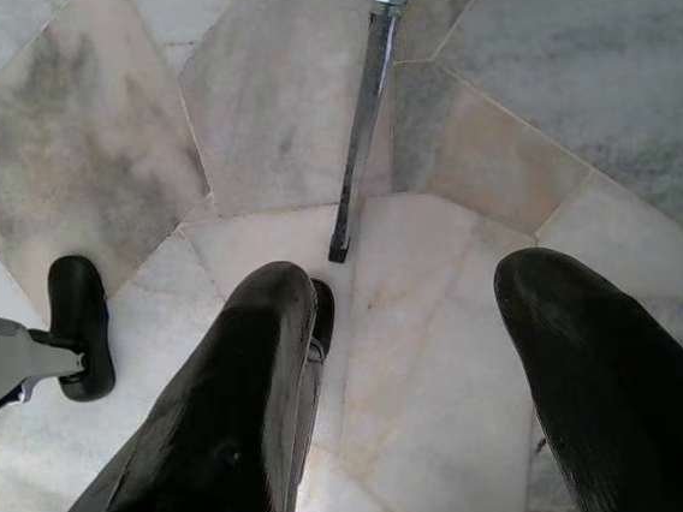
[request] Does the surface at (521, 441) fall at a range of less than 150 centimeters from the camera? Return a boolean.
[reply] true
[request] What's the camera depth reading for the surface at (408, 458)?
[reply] 65.9 centimeters
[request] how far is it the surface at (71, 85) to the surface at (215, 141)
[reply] 20.5 centimeters
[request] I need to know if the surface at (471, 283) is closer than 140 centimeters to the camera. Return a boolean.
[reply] true
